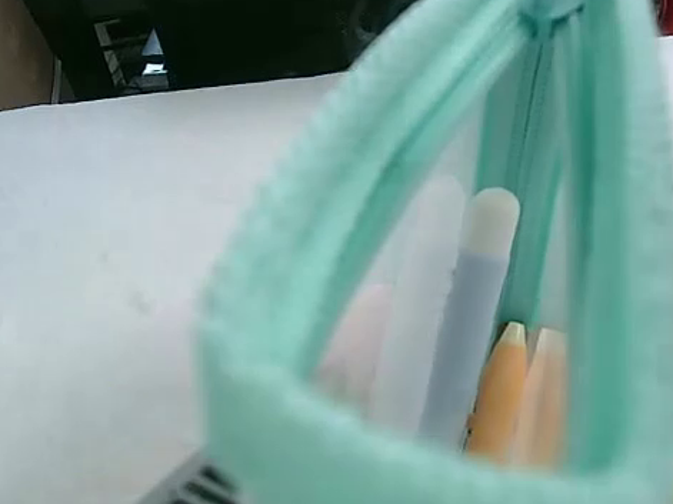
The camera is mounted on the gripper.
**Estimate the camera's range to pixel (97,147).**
~42.8cm.

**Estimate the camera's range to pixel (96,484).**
~26.4cm.

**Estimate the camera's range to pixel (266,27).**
~61.5cm.

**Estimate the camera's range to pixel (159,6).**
~60.2cm.

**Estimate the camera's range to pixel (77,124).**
~44.7cm.

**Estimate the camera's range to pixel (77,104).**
~46.4cm.

